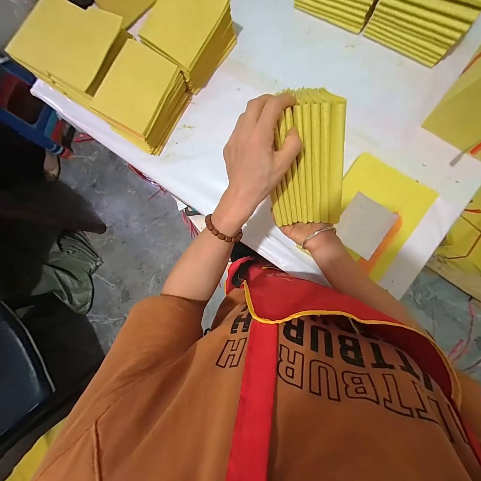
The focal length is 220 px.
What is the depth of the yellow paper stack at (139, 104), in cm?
48.4
